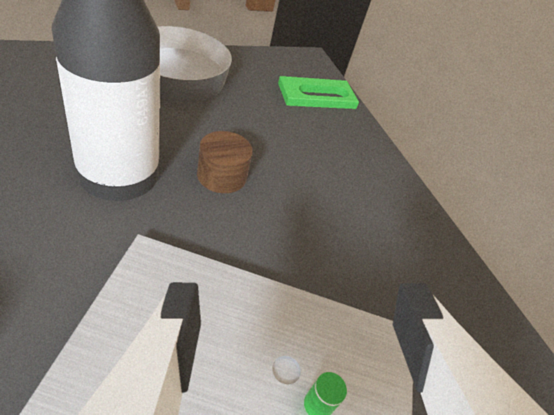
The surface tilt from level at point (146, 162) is 90 deg.
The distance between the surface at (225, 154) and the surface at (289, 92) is 14.4cm.
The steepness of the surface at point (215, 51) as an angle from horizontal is 81 deg.
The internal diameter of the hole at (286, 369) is 1.6cm.
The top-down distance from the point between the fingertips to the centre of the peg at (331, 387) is 3.9cm.
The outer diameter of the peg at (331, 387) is 1.6cm.
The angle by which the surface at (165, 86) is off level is 81 deg.
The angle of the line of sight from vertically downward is 44 deg.
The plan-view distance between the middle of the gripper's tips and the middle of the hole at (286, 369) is 3.4cm.
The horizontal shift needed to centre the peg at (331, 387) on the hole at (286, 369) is 2.4cm.
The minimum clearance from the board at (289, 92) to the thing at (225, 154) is 10.7cm.
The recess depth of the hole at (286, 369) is 0.3cm.
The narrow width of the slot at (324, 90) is 1.9cm.
